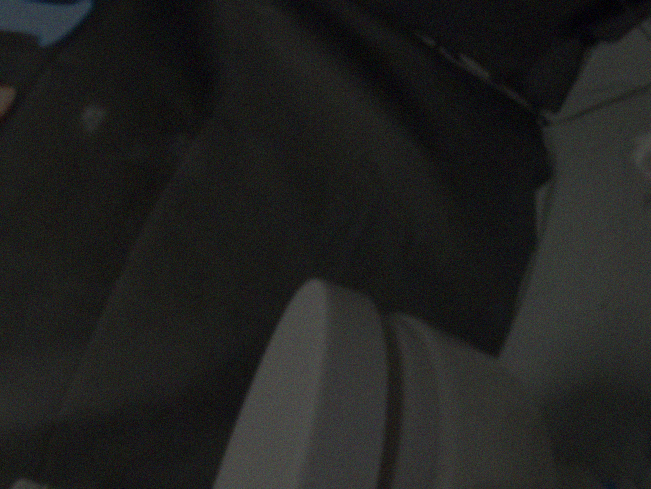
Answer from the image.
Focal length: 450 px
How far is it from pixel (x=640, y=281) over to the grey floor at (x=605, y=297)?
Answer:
That's roughly 2.7 inches.
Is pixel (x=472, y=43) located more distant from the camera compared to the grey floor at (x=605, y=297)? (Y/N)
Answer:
Y
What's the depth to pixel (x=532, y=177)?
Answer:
About 34.5 inches from the camera.
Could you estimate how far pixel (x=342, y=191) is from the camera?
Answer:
It's 31.6 inches away.
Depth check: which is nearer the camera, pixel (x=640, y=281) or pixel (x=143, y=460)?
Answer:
Pixel (x=640, y=281) is the nearer one.
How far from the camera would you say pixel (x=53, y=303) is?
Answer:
Approximately 26.4 inches.
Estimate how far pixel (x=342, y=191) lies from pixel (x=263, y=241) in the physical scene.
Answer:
Roughly 6.7 inches.
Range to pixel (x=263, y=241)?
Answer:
About 30.2 inches from the camera.
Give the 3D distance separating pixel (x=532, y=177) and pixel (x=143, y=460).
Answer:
Somewhere around 38.4 inches.
